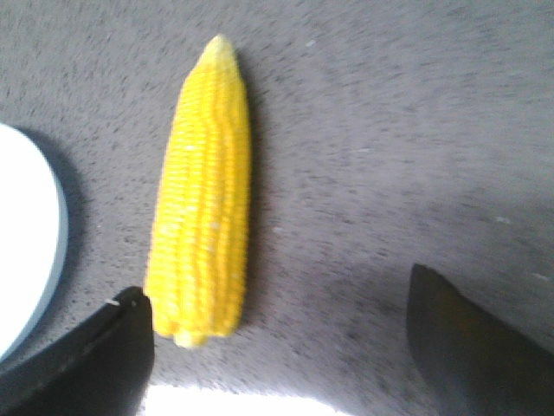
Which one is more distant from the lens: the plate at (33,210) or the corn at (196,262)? the plate
